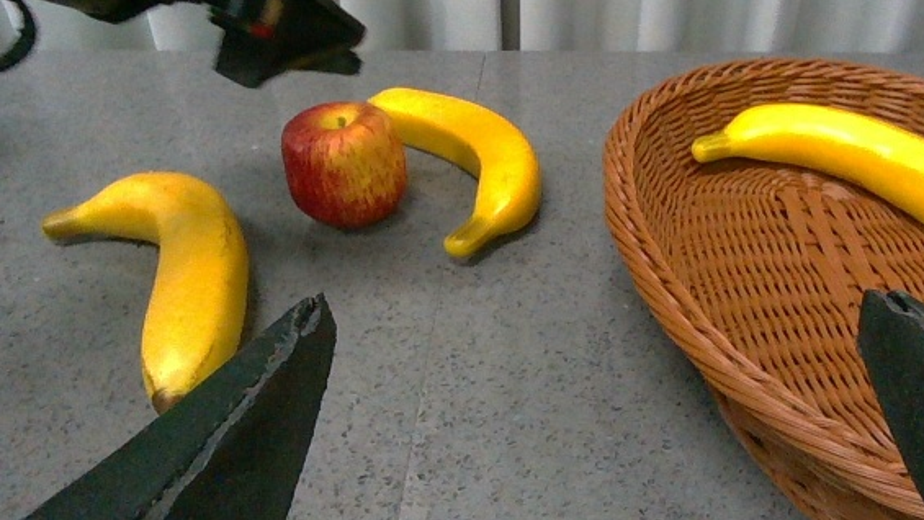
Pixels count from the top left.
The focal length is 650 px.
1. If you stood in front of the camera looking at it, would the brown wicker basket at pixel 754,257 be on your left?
Yes
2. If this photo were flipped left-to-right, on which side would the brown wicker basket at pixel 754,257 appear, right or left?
Left
